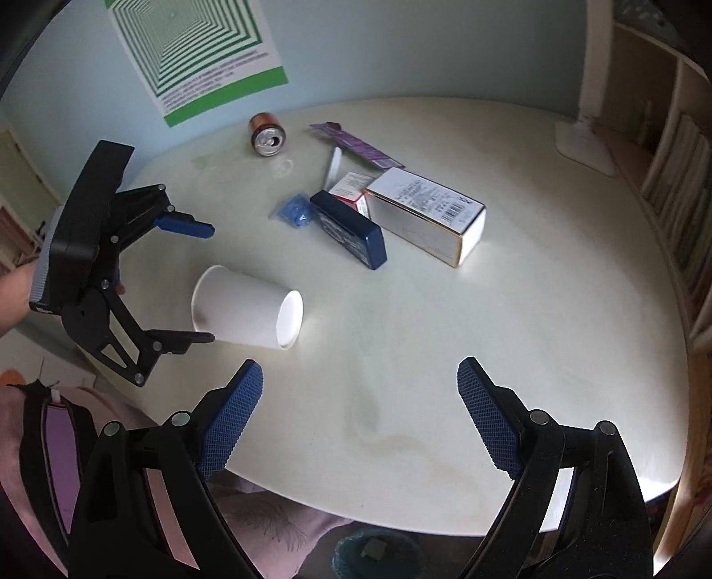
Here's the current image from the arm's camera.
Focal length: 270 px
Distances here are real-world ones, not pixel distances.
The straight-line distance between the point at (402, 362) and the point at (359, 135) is 38 cm.
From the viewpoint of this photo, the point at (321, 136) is 44 cm away.
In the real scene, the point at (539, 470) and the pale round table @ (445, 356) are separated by 17 cm, point to point.
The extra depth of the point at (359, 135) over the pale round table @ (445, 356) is 20 cm.
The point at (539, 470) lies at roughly 5 cm from the camera.
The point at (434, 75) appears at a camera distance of 42 cm.
